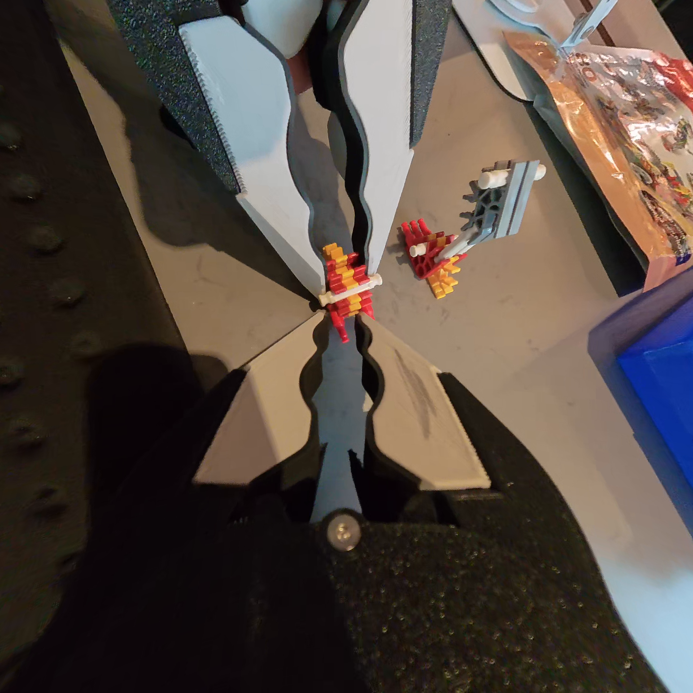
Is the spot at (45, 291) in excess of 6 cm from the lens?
yes

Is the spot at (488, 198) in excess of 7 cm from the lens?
yes

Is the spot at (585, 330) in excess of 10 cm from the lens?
yes

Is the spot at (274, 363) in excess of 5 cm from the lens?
yes

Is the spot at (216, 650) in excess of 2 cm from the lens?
yes

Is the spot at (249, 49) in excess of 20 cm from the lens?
no

